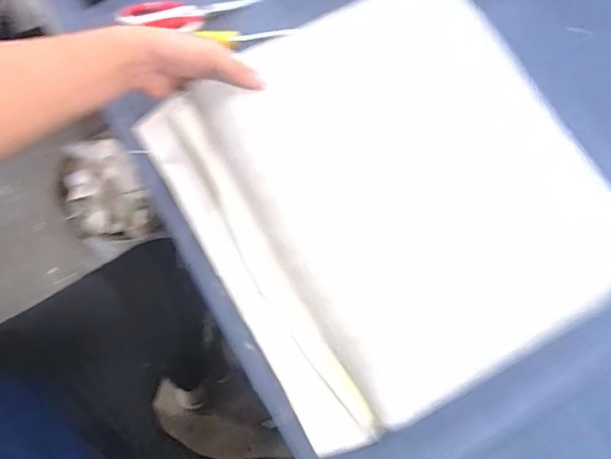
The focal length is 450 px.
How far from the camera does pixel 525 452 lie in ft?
1.655

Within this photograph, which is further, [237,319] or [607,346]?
[607,346]

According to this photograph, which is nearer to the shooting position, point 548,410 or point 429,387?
point 429,387

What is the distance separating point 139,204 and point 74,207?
14.5 cm

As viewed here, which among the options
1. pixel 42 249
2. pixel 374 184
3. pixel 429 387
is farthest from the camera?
pixel 42 249

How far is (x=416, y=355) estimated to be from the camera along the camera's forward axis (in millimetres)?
468

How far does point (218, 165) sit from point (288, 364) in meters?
0.243

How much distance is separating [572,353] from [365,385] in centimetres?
26.6

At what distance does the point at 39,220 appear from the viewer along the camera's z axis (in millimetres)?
1356

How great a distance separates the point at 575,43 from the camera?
73.3cm

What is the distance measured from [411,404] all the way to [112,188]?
2.688 feet

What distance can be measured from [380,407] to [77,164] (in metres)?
0.909

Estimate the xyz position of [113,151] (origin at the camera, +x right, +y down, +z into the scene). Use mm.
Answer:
(-452, -181, 1028)

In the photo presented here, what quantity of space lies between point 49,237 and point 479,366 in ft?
4.388

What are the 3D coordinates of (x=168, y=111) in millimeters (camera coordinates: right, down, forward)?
(-169, -143, 551)

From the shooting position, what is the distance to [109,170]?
1019 mm

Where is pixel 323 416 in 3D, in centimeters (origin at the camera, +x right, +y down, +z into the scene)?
(1.9, 20.1, 46.9)

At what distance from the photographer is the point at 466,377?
18.90 inches

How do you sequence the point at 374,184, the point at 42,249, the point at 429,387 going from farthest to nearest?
1. the point at 42,249
2. the point at 374,184
3. the point at 429,387

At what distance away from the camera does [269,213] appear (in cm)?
49.6

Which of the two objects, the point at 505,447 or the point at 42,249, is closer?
the point at 505,447

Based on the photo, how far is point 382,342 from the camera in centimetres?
46.0

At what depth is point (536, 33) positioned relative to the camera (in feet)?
2.408
